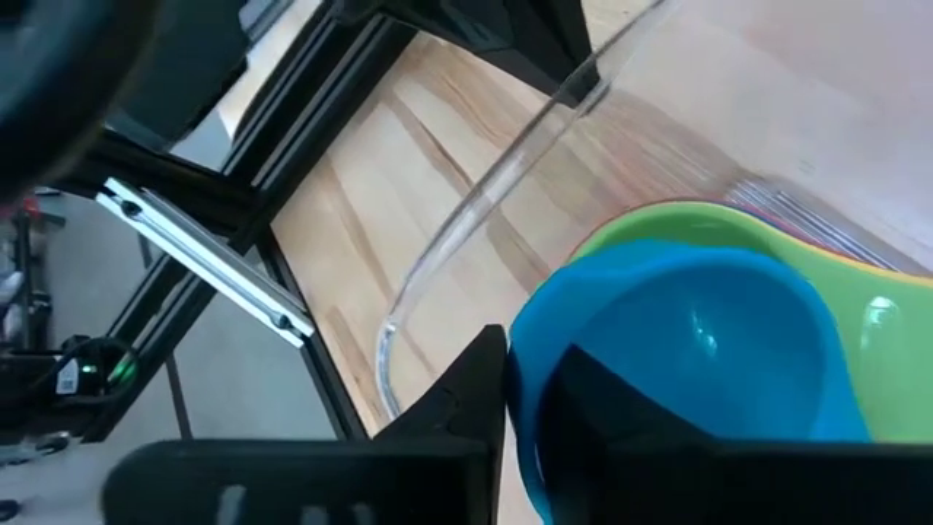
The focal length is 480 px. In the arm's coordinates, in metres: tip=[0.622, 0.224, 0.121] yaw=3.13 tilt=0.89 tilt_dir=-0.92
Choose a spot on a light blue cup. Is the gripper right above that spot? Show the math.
Light blue cup: pixel (685, 350)
Spot straight below the gripper: (665, 375)
Offset right in the image ≈ 0.031 m
Offset up in the image ≈ -0.001 m
Image right, in the arm's axes = (cos(yaw), sin(yaw)) = (cos(3.13), sin(3.13)) = (-1.000, 0.012)
Image up, in the arm's axes = (-sin(yaw), cos(yaw)) = (-0.012, -1.000)
Move = offset right × image right + offset up × image up = 0.031 × (-1.000, 0.012) + (-0.001) × (-0.012, -1.000) = (-0.031, 0.001) m
Goal = tip + move = (0.622, 0.224) + (-0.031, 0.001) = (0.591, 0.225) m
Distance to move = √((-0.031)² + 0.001²) = 0.031 m
Lined up (within 0.02 m)? 0.031 ≥ 0.02, so no
